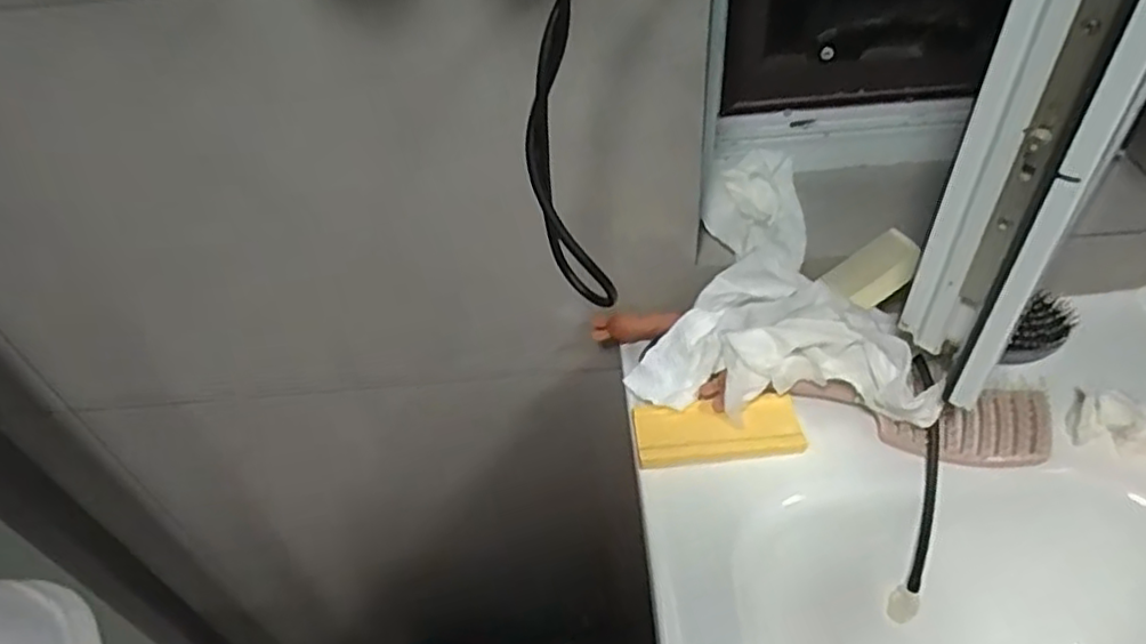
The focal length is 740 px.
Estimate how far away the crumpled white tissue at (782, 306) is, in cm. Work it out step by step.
Edge pixels: (624, 384), (940, 386)
Real size ≈ 26.8 cm
Size in the image = √((940 - 624)² + (386 - 384)²) = 316 px
Depth = focal length × real size / size in the image = 740 × 26.8 / 316 = 62.8 cm
